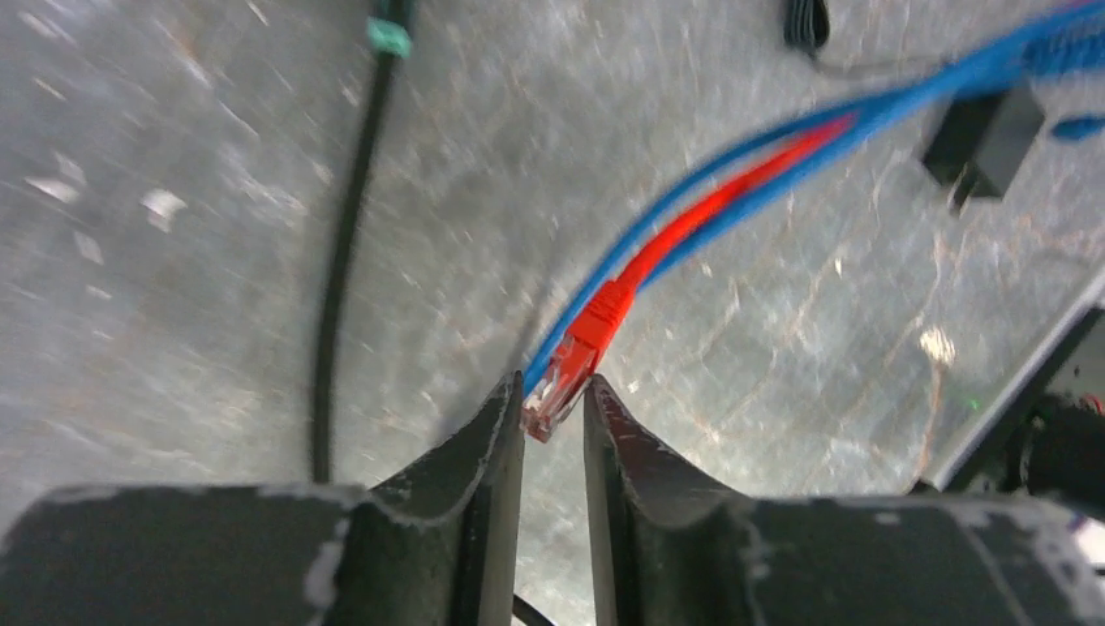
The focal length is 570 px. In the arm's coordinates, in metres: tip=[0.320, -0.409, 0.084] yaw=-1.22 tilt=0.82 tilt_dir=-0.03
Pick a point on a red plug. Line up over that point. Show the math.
Red plug: pixel (570, 361)
Spot straight below the gripper: (488, 340)
Offset right in the image: about 0.000 m
Offset up in the image: about 0.009 m (as if seen from straight overhead; perspective puts the point's pixel below the landing spot)
Image right, in the arm's axes = (cos(yaw), sin(yaw)) = (cos(-1.22), sin(-1.22)) = (0.344, -0.939)
Image up, in the arm's axes = (-sin(yaw), cos(yaw)) = (0.939, 0.344)
Move = offset right * image right + offset up * image up = 0.000 * (0.344, -0.939) + 0.009 * (0.939, 0.344) = (0.008, 0.003) m
New position = tip + move = (0.320, -0.409) + (0.008, 0.003) = (0.328, -0.406) m
Distance to move = sqrt(0.008^2 + 0.003^2) = 0.009 m
Lined up to begin with (within 0.02 m)? 0.009 < 0.02, so yes
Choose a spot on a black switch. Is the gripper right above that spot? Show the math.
Black switch: pixel (992, 124)
Spot straight below the gripper: (488, 340)
Offset right in the image: about 0.239 m
Offset up in the image: about 0.092 m
Image right, in the arm's axes = (cos(yaw), sin(yaw)) = (cos(-1.22), sin(-1.22)) = (0.344, -0.939)
Image up, in the arm's axes = (-sin(yaw), cos(yaw)) = (0.939, 0.344)
Move = offset right * image right + offset up * image up = 0.239 * (0.344, -0.939) + 0.092 * (0.939, 0.344) = (0.169, -0.193) m
New position = tip + move = (0.320, -0.409) + (0.169, -0.193) = (0.489, -0.602) m
Distance to move = sqrt(0.169^2 + (-0.193)^2) = 0.257 m
Lined up (within 0.02 m)? 0.257 >= 0.02, so no
